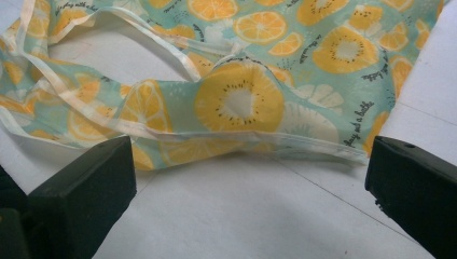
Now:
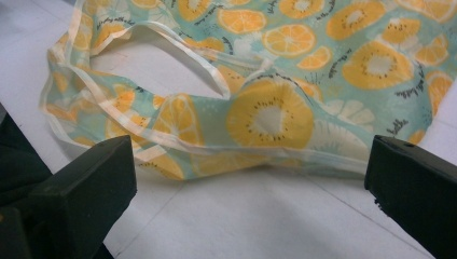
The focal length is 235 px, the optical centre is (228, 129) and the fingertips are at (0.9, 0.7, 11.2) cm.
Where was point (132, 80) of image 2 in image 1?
[97, 70]
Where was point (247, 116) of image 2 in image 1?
[216, 99]
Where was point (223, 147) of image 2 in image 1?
[193, 133]
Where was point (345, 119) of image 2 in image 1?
[315, 102]
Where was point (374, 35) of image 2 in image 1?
[342, 20]
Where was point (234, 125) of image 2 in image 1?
[203, 109]
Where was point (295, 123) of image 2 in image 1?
[266, 106]
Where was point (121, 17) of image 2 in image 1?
[82, 3]
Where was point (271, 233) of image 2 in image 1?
[245, 219]
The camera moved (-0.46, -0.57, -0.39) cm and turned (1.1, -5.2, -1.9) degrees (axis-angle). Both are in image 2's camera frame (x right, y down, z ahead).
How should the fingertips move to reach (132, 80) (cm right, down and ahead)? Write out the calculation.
In image 1: (97, 70)
Lens distortion: small
With the camera's turn undone = (97, 70) rotated by (-1.1, 5.2, 1.9) degrees = (126, 73)
Shift in y = 73 - 80 = -7 px, too small to triangulate
Depth ≈ 21.9 cm
Right of the camera = (x - centre x) × depth / focal length = (132 - 228) × 21.9 / 235 = -8.9 cm
Down from the camera = (y - centre y) × depth / focal length = (80 - 129) × 21.9 / 235 = -4.6 cm
Offset = (right, down, depth) - fingertips = (-8.9, -4.6, 21.9) - (0.9, 0.7, 11.2) = (-9.8, -5.3, 10.7) cm
Between the fingers? no
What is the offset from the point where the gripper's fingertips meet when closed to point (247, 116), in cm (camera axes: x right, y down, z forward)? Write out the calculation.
In image 1: (216, 99)
Lens distortion: small
With the camera's turn undone = (216, 99) rotated by (-1.1, 5.2, 1.9) degrees = (238, 104)
Shift in y = 104 - 116 = -12 px
Pixels from centre = 104 - 129 = -25 px
Depth = (focal length × move down - pixels from centre × move ahead) / shift = (235 × (-0.57) - (-25) × (-0.39)) / (-12) = (-133.95 - 9.75) / (-12) = -143.7 / (-12) = 12.0 cm
Right of the camera = (x - centre x) × depth / focal length = (247 - 228) × 12.0 / 235 = 1.0 cm
Down from the camera = (y - centre y) × depth / focal length = (116 - 129) × 12.0 / 235 = -0.7 cm
Offset = (right, down, depth) - fingertips = (1.0, -0.7, 12.0) - (0.9, 0.7, 11.2) = (0.1, -1.4, 0.8) cm
Between the fingers? maybe
